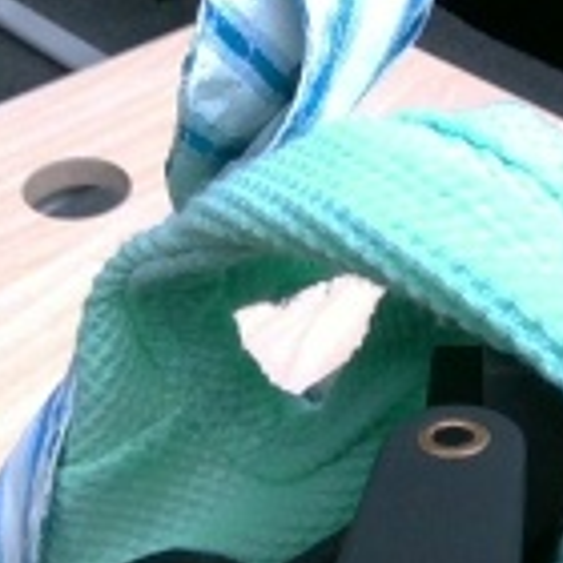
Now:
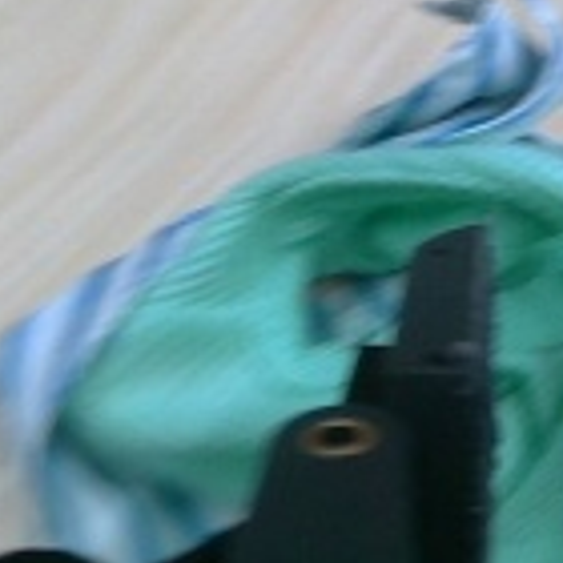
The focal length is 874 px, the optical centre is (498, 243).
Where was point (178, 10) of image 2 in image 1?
[335, 351]
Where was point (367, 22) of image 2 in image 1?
hidden
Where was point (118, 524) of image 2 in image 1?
out of view
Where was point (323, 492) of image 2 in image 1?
on the gripper
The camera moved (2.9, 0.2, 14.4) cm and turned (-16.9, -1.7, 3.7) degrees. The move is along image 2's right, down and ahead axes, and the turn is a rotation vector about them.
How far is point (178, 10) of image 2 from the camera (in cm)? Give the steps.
Same point in image 1: (335, 351)
Lens distortion: small
Without the rotation = (335, 351) rotated by (16.9, 1.7, -3.7) degrees = (360, 101)
Shift in x = 360 - 178 = 182 px
Pixels from centre = 360 - 498 = -138 px
Depth = (focal length * move right - pixels from centre * move ahead) / shift = (874 * 2.9 - (-138) * 14.4) / 182 = (2534.6 - (-1987.2)) / 182 = 4521.8 / 182 = 24.8 cm
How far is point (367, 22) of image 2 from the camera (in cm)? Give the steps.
Same point in image 1: hidden, so can't triangulate
Depth by eye ≈ 25.1 cm
